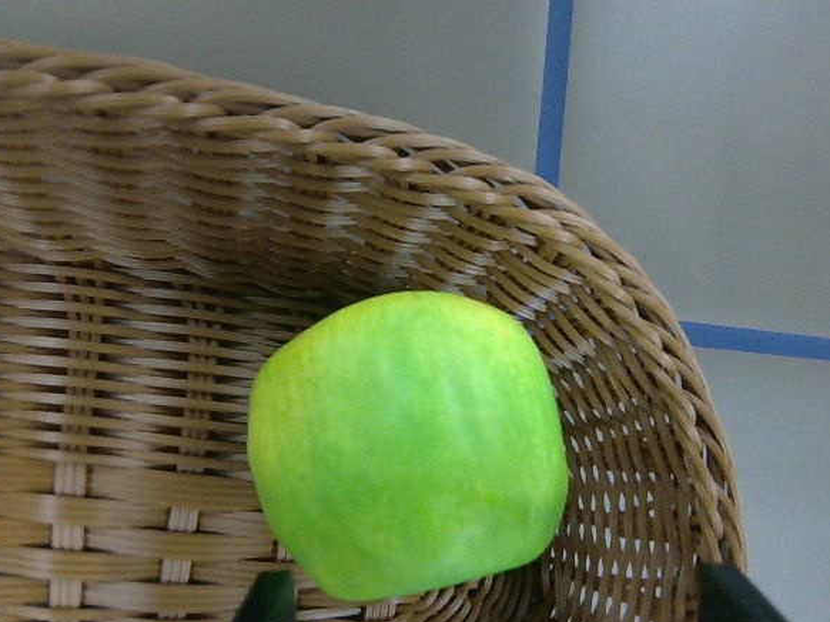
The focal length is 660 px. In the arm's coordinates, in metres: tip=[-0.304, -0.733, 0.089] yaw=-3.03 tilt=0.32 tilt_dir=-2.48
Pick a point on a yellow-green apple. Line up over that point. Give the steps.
Yellow-green apple: at (405, 442)
Where the gripper would land: (478, 569)
Gap right in the image ≈ -0.019 m
Gap up in the image ≈ 0.033 m
Image right, in the arm's axes = (cos(yaw), sin(yaw)) = (cos(-3.03), sin(-3.03)) = (-0.994, -0.111)
Image up, in the arm's axes = (-sin(yaw), cos(yaw)) = (0.111, -0.994)
Move = gap right × image right + gap up × image up = -0.019 × (-0.994, -0.111) + 0.033 × (0.111, -0.994) = (0.023, -0.031) m
New position = tip + move = (-0.304, -0.733) + (0.023, -0.031) = (-0.281, -0.764) m
Length of the move = √(0.023² + (-0.031)²) = 0.039 m
Lined up already (within 0.02 m)? 0.039 ≥ 0.02, so no
